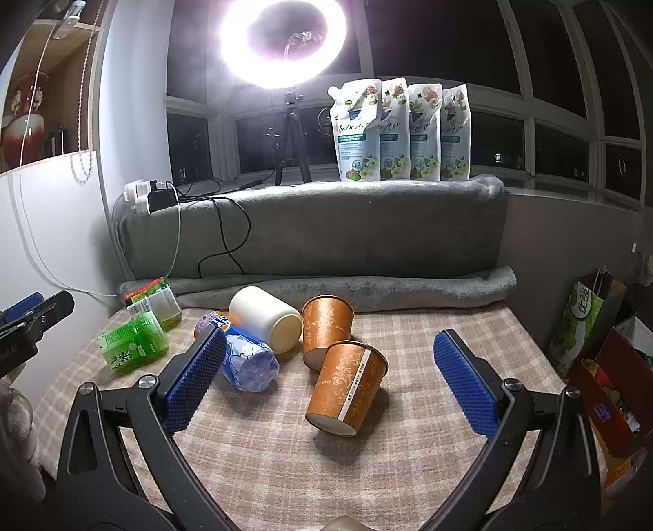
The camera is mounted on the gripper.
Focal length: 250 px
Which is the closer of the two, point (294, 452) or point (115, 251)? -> point (294, 452)
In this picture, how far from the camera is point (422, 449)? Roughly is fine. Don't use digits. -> one hundred seventy-eight millimetres
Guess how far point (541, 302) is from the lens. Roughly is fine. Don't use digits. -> four hundred thirty millimetres
